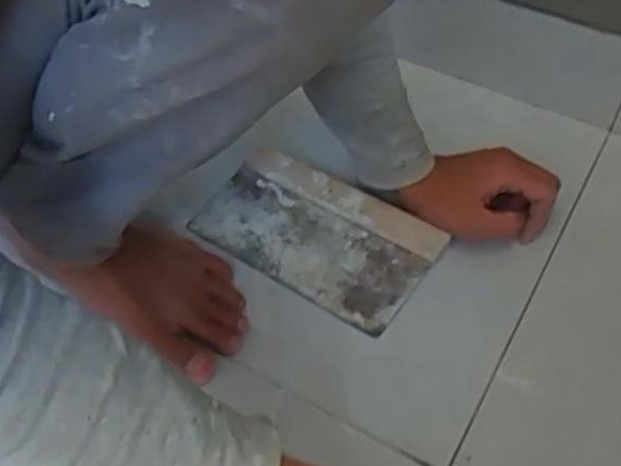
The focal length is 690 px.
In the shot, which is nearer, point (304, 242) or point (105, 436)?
point (105, 436)

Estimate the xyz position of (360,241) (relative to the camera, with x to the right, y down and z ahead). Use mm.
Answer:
(42, 7, 583)

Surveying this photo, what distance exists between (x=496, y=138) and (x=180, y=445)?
523 millimetres

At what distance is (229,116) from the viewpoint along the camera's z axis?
35.1cm

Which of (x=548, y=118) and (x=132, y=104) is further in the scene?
(x=548, y=118)

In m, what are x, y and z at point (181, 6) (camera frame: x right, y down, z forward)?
(-0.052, -0.091, 0.277)

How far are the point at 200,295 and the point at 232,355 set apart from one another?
2.08 inches

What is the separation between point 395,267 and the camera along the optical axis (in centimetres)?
56.2

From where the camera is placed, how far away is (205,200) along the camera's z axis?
618 millimetres

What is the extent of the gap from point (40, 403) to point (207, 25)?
0.595 feet

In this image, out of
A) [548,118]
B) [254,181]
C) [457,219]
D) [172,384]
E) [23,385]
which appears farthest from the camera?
[548,118]

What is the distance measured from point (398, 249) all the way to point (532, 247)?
0.380ft

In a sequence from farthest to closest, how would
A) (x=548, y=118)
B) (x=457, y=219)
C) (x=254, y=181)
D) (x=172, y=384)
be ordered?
(x=548, y=118)
(x=254, y=181)
(x=457, y=219)
(x=172, y=384)

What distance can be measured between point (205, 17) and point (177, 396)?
7.06 inches

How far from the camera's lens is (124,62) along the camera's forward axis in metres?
0.31

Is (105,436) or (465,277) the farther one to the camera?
(465,277)

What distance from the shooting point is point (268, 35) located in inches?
11.12

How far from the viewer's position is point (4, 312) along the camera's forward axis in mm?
321

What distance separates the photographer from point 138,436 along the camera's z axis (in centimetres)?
32.2

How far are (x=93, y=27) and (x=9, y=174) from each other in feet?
0.70

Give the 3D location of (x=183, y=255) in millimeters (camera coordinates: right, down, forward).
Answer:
(-102, 18, 551)

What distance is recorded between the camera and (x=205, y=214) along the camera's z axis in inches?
24.00

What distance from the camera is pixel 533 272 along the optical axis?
1.870ft
